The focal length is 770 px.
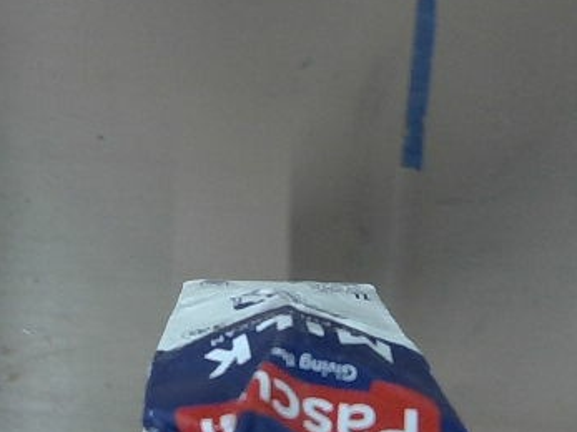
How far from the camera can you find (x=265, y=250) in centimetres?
38.3

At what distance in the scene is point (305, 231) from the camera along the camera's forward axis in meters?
0.383

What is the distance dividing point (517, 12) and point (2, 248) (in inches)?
10.71

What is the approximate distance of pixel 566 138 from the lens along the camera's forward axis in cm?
38.5

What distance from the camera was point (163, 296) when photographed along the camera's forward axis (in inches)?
15.06

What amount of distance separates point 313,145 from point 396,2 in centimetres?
7.6

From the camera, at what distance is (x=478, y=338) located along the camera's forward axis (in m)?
0.395

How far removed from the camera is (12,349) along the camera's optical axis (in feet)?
1.248

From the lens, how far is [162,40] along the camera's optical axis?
14.49 inches

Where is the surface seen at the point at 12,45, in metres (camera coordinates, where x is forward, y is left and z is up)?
(0.364, 0.130, 0.081)

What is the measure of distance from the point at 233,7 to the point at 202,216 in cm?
10.0

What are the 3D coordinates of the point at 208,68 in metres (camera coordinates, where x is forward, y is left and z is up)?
(0.371, 0.038, 0.070)

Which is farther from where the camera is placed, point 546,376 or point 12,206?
point 546,376

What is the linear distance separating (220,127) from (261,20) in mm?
53

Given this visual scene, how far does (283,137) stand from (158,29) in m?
0.078

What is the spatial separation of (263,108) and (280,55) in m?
0.026

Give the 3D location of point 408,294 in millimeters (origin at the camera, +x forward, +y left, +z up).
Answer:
(390, -60, -40)

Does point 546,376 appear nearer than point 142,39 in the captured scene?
No

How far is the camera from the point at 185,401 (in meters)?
0.147

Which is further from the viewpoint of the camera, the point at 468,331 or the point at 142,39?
the point at 468,331

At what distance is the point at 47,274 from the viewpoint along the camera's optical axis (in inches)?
14.85
